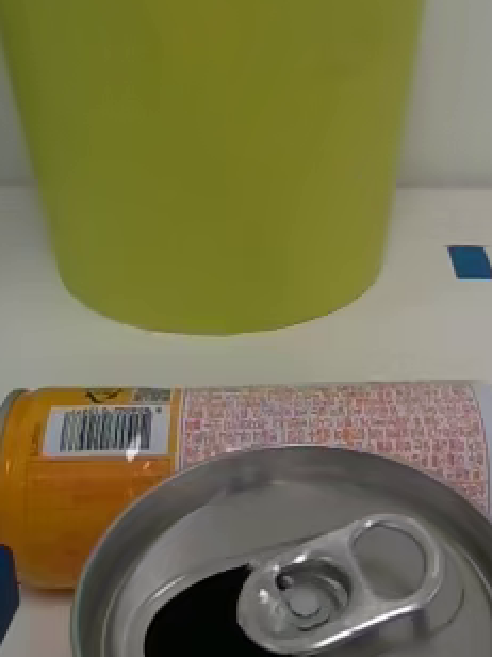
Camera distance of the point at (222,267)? 334 mm or so.
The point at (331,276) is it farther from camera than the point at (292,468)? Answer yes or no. yes
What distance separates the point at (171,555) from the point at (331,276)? Looks like 256 mm.
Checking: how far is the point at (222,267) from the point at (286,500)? Close to 227 mm.
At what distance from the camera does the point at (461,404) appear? Maybe 216 mm.
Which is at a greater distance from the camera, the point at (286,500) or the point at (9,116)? The point at (9,116), it's more distant.
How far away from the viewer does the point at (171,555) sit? 106 mm or so.
